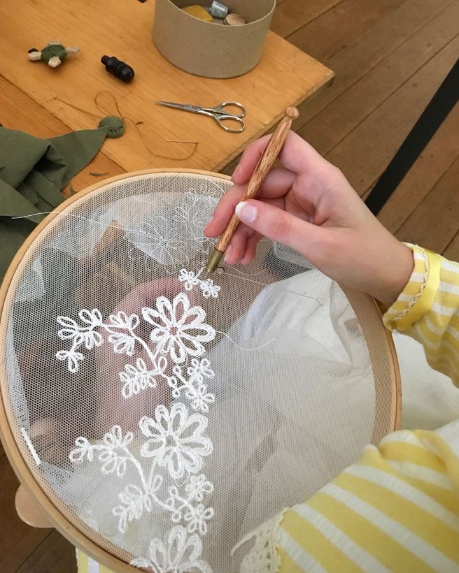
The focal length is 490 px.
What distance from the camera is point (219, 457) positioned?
44 centimetres

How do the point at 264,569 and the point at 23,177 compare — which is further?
the point at 23,177

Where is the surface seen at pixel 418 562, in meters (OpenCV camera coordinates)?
(0.13, 0.19, 0.34)

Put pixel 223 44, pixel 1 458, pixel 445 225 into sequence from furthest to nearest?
pixel 445 225
pixel 1 458
pixel 223 44

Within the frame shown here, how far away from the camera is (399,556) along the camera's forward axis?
34cm

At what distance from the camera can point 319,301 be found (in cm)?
56

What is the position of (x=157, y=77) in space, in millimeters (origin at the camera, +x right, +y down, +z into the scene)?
(-107, -312, 743)

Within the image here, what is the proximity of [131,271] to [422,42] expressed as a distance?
6.00 ft

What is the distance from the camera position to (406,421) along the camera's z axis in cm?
64

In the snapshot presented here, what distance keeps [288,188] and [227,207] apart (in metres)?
0.09

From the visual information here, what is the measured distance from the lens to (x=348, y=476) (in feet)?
1.24

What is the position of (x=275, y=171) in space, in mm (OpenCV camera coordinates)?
(52, -130, 557)

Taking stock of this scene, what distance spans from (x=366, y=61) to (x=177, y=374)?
5.38 feet

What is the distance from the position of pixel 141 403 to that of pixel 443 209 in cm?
133

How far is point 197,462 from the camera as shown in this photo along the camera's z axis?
17.2 inches

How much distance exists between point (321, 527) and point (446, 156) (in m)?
1.54

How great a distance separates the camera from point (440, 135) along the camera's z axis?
65.6 inches

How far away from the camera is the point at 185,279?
51 cm

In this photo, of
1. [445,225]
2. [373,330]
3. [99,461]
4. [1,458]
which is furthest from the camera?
[445,225]

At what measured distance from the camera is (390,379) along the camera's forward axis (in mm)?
500

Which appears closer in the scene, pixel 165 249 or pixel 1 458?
pixel 165 249

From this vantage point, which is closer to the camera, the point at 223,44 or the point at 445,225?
the point at 223,44

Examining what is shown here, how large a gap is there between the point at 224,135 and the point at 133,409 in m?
0.42
